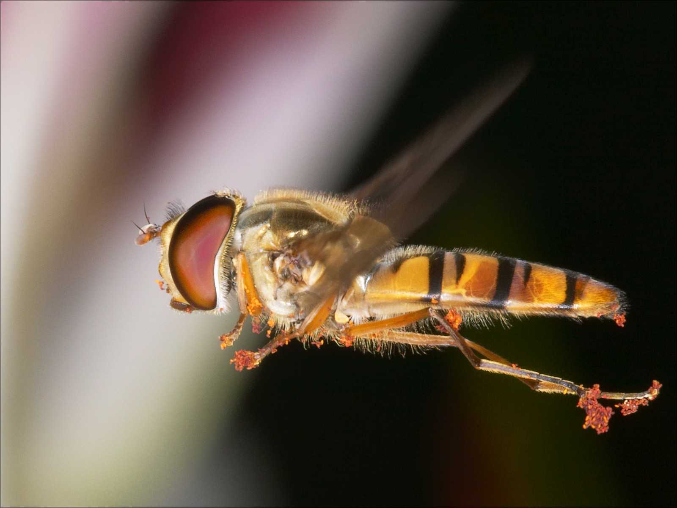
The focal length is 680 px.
Prompt: how far the flying insect at (372, 269) from the pollen clump on leg at (595, 410)
Response: About 6 mm

Prompt: Find the distance between the flying insect and the camera.
Response: About 15 mm

Prompt: What is the longest dimension of the flying insect?
Response: About 10 mm

